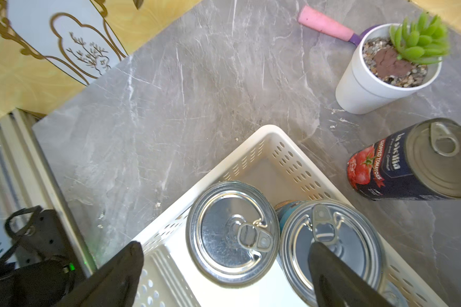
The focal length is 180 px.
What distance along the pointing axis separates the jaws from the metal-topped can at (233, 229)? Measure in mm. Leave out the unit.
55
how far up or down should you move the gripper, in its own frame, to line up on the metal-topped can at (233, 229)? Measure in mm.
down: 48
